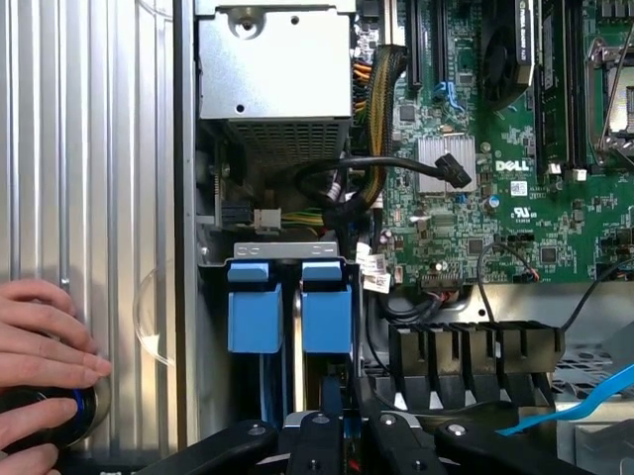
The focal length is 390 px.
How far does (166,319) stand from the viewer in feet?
1.07

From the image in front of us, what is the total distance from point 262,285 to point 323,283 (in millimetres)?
26

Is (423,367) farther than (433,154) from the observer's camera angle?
No

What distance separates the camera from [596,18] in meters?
0.31

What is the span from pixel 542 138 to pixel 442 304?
0.15m

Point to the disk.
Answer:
(327,308)

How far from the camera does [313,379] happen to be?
17.1 cm

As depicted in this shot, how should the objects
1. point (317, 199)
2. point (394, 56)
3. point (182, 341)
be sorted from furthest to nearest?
point (317, 199) > point (394, 56) > point (182, 341)

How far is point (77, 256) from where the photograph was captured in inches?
12.91

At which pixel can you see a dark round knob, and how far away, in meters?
(87, 414), 0.298 meters

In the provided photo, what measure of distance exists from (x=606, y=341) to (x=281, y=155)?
0.26 m

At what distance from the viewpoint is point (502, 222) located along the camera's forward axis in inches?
12.01

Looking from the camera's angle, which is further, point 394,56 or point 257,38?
point 394,56

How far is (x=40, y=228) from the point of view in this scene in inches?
12.91

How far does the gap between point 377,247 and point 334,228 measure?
3.6 centimetres

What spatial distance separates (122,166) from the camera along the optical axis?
33.0cm

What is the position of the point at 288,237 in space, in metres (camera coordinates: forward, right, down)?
(0.237, -0.017, -0.003)

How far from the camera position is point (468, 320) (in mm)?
317

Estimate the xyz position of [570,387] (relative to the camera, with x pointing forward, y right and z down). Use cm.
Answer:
(24.6, 16.2, 9.3)
